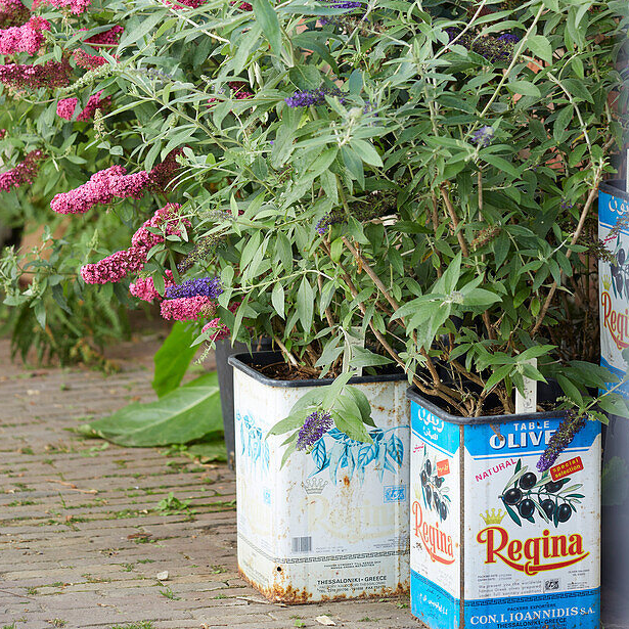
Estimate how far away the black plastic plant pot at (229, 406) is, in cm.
680.1
